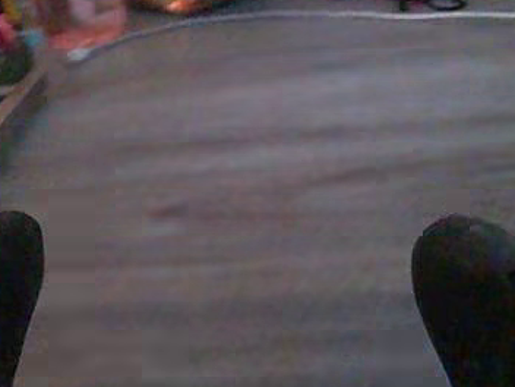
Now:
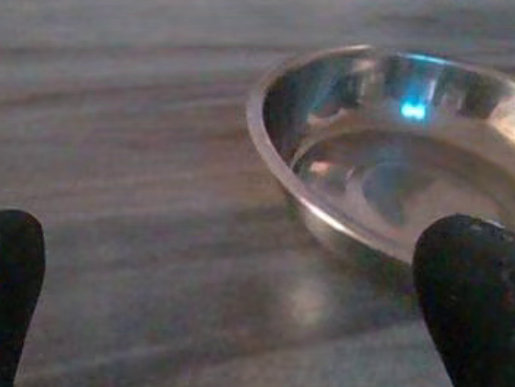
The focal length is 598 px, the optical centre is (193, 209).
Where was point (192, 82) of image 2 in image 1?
[490, 154]
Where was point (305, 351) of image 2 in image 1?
out of view
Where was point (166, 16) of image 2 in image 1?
[447, 90]
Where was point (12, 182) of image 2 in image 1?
[349, 250]
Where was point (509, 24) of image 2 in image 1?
out of view
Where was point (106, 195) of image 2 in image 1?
hidden
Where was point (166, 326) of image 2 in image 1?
out of view
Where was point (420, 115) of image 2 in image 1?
out of view
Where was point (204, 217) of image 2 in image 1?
out of view
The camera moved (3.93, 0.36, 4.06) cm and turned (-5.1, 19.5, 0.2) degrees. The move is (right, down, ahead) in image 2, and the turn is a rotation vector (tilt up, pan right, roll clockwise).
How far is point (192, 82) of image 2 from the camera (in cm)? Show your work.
Match in image 1: (490, 154)
Lens distortion: small
With the camera's turn undone = (490, 154) rotated by (5.1, -19.5, -0.2) degrees = (267, 107)
Shift in x = 267 − 192 = 75 px
Pixels from centre = 267 − 193 = 74 px
Depth = (focal length × move right − pixels from centre × move ahead) ÷ shift = (598 × 3.93 − 74 × 4.06) ÷ 75 = (2350.14 − 300.44) ÷ 75 = 2049.7 ÷ 75 = 27.3 cm
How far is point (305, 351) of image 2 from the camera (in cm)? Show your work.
Match in image 1: out of view, so can't triangulate
Estimated depth ≈ 15.6 cm
